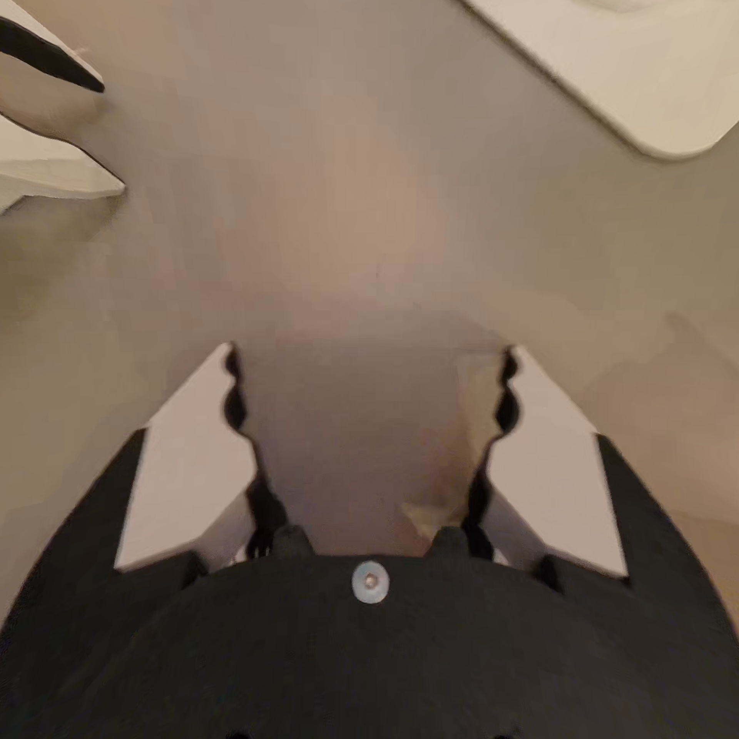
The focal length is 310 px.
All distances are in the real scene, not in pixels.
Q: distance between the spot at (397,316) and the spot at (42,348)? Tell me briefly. They're about 167 mm apart.
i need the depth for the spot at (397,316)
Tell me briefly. The spot at (397,316) sits about 148 mm away.
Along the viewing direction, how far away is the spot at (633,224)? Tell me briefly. Its depth is about 155 mm.
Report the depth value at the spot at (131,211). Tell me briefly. I'd estimate 154 mm.
